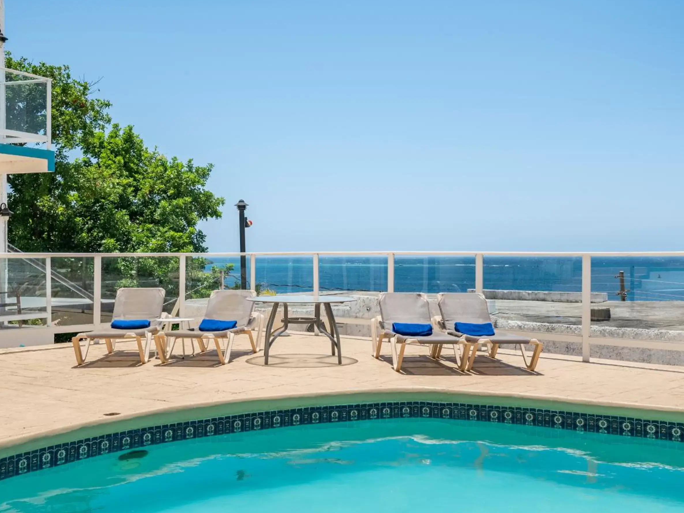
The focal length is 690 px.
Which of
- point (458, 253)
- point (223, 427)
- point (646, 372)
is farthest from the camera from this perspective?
point (458, 253)

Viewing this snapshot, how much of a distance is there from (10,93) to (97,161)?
1157 centimetres

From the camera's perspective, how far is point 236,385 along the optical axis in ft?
20.4

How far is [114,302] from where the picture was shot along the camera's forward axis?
917 centimetres

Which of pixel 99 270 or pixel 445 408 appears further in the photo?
pixel 99 270

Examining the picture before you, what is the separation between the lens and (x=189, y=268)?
32.1 feet

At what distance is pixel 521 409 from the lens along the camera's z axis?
18.8 ft

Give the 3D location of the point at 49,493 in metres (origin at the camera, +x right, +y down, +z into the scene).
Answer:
(-1.88, 1.52, 4.39)

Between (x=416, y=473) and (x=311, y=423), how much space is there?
3.62 feet

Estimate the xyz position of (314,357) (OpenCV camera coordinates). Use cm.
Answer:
(-32, 119, 809)

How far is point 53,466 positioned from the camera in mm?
4596

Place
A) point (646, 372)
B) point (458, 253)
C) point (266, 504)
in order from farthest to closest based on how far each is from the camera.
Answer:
point (458, 253), point (646, 372), point (266, 504)

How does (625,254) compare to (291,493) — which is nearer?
(291,493)

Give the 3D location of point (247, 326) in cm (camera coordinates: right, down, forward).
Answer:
(-113, 84, 817)

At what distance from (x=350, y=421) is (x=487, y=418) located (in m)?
1.16

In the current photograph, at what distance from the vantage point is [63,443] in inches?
183

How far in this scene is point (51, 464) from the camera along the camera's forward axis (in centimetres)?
459

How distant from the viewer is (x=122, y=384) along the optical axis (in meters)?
6.33

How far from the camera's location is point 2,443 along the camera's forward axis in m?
4.32

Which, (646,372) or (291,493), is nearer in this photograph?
(291,493)

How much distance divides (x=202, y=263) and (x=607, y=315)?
17.7 ft

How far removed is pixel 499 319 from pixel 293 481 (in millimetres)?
4059

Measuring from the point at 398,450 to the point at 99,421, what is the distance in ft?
7.41
